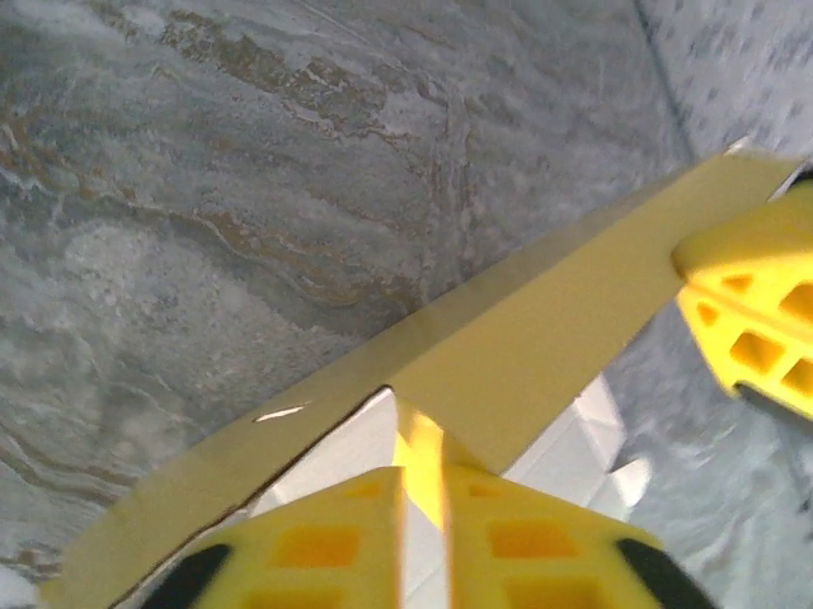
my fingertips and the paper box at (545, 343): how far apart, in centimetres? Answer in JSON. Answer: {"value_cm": 3.9}
